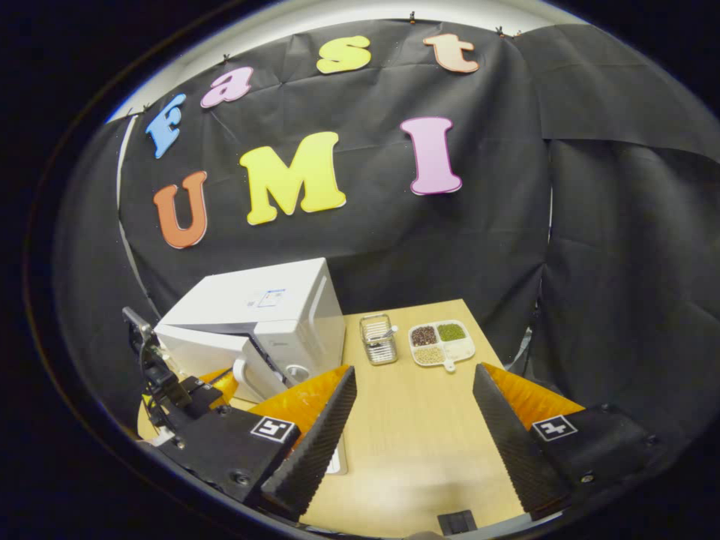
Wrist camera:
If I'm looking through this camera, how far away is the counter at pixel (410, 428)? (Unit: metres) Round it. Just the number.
0.38
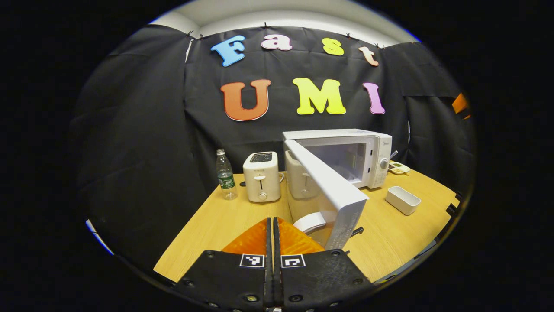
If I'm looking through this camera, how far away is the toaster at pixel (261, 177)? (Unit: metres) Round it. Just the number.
0.42
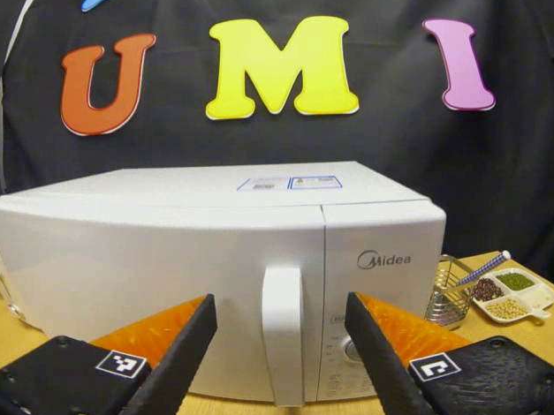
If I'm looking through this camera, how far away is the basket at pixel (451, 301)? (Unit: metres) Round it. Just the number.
0.30
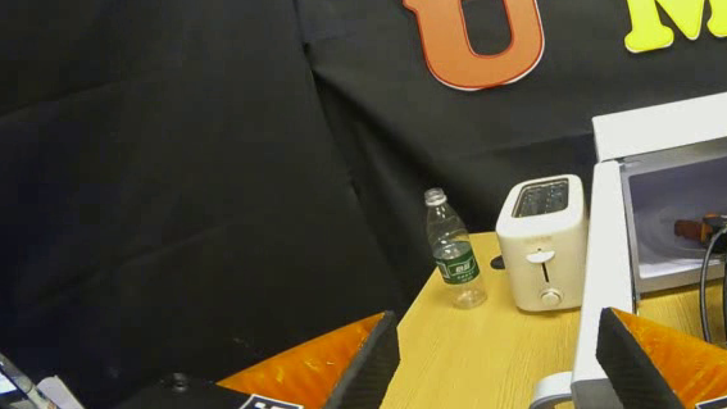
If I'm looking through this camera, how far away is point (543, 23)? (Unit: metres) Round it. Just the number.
0.69
